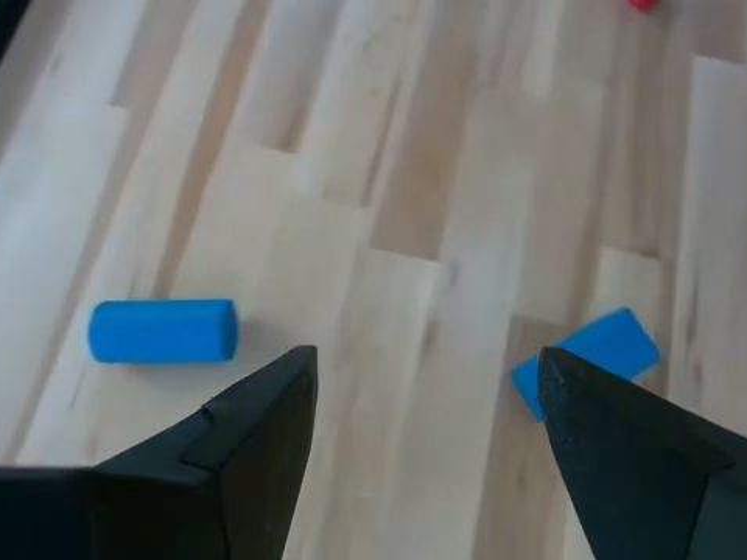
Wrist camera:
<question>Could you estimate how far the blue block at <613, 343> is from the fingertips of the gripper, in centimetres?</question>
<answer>~16 cm</answer>
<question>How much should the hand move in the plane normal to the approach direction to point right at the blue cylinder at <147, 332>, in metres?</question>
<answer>0.12 m left, 0.04 m down</answer>
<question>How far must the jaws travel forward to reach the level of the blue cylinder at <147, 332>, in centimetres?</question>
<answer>~11 cm</answer>
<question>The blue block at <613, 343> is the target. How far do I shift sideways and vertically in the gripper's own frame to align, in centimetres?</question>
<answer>9 cm right, 5 cm down</answer>
